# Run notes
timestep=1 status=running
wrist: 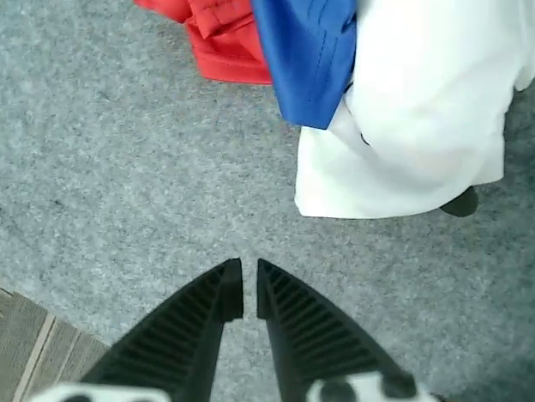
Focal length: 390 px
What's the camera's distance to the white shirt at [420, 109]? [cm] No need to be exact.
About 16 centimeters.
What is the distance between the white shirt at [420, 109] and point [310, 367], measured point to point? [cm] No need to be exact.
About 12 centimeters.
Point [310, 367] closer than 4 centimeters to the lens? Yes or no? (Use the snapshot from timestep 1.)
No.
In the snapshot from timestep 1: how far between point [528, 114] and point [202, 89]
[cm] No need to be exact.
About 19 centimeters.
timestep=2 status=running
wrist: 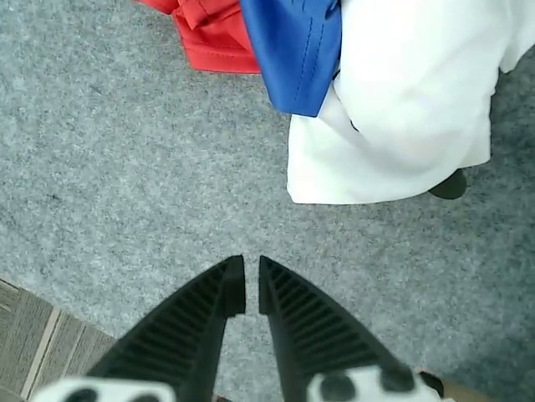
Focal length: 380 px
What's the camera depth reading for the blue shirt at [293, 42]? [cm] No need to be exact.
About 18 centimeters.
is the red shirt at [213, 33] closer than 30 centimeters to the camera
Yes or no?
Yes.
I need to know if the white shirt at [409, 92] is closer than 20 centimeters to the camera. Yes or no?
Yes.
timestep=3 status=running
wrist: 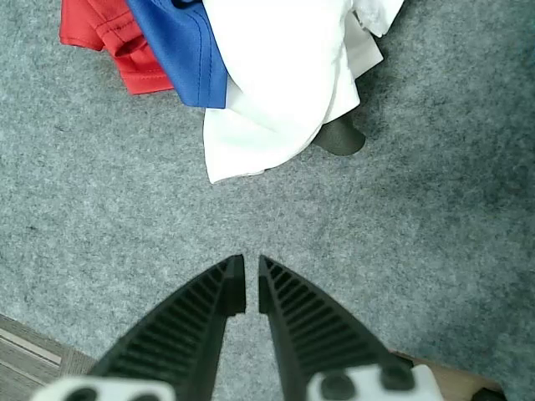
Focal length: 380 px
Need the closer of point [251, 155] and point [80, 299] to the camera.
Point [251, 155].
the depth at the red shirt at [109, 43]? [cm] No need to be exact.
About 23 centimeters.
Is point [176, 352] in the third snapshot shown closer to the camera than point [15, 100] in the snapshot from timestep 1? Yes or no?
Yes.
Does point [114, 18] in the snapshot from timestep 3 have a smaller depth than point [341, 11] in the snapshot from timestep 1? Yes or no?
No.
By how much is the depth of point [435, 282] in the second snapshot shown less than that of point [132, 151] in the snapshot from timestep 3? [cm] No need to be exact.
4 centimeters.
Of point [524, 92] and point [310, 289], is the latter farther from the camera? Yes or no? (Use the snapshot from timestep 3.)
No.
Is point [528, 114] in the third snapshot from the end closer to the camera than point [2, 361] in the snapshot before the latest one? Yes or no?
Yes.
